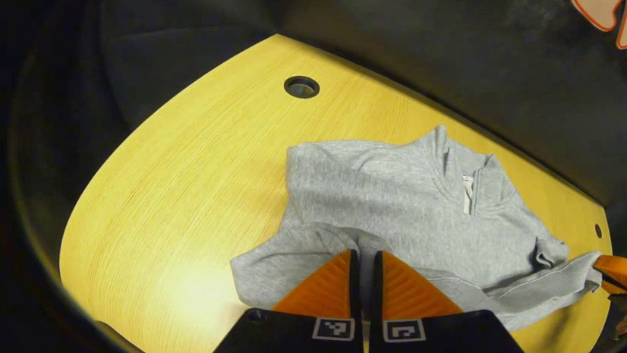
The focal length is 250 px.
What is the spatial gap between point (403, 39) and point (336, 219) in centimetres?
28.6

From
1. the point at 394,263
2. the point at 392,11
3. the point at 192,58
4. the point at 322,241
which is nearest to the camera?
the point at 394,263

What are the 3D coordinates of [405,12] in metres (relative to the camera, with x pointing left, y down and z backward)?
(-0.107, -0.241, -0.230)

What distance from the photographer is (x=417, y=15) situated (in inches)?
8.92

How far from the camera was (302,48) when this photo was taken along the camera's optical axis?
1.291ft

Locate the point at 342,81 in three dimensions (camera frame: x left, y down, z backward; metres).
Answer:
(-0.042, -0.174, -0.364)

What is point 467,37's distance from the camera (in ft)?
0.734

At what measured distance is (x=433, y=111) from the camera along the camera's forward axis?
0.363 meters

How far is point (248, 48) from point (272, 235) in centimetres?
36.2

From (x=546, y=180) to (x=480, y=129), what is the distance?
211 mm

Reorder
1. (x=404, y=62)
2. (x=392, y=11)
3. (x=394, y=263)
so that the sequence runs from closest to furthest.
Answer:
(x=394, y=263), (x=392, y=11), (x=404, y=62)

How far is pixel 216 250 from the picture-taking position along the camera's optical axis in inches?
8.22

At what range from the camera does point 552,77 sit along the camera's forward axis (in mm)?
198

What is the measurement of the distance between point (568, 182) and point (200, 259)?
2.390 ft

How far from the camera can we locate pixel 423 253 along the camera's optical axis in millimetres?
219

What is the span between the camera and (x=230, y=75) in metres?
0.332

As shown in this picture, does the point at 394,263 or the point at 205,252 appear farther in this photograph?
the point at 205,252

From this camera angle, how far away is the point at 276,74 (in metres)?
0.349

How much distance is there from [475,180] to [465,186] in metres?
0.021

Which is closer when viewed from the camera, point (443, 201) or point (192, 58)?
point (443, 201)

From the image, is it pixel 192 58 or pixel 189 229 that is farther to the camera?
pixel 192 58

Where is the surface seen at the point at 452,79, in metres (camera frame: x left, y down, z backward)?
(-0.211, -0.171, -0.302)

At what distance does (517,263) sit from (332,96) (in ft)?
1.253
